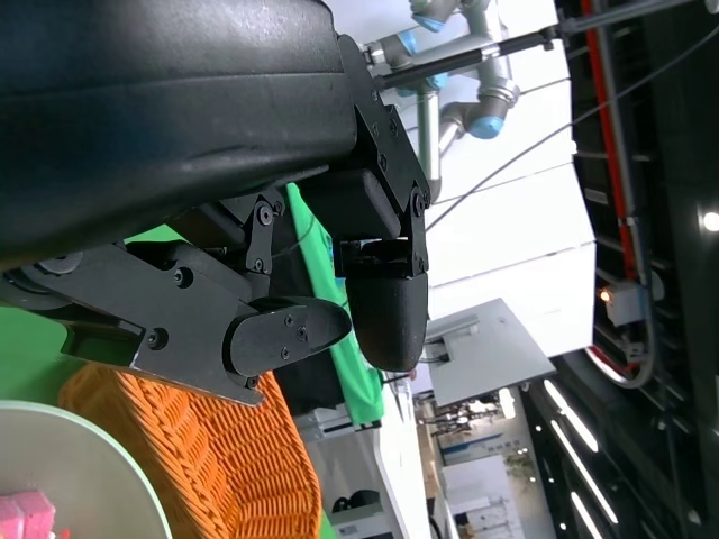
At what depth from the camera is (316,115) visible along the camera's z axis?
0.085 m

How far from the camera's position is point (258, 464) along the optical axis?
0.455 m

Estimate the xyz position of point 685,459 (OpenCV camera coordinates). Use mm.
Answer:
(2752, 1637, 3724)

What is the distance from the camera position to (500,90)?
4.963 ft

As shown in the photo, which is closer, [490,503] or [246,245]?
[246,245]

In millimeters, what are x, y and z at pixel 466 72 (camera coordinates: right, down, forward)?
(359, -709, 1561)

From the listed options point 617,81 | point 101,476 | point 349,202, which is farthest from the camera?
point 617,81

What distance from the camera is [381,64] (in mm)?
1340

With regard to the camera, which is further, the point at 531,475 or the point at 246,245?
the point at 531,475

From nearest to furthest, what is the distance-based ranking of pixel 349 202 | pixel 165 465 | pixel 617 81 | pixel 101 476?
pixel 349 202
pixel 101 476
pixel 165 465
pixel 617 81

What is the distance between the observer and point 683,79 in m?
2.659

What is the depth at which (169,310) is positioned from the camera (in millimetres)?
86

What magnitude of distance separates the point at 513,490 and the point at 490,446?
52.1 centimetres

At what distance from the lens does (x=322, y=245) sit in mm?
936

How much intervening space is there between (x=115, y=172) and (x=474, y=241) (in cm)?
195.1

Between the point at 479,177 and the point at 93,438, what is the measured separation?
1.849 m

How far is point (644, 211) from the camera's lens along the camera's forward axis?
134.48 inches

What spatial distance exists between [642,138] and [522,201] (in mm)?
2004

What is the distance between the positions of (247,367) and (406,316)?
5.2 centimetres

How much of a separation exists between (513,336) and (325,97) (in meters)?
1.428

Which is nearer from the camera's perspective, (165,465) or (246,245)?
(246,245)

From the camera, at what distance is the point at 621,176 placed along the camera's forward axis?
3.349 meters

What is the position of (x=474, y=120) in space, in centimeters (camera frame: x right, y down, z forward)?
(38.3, -53.1, 155.1)
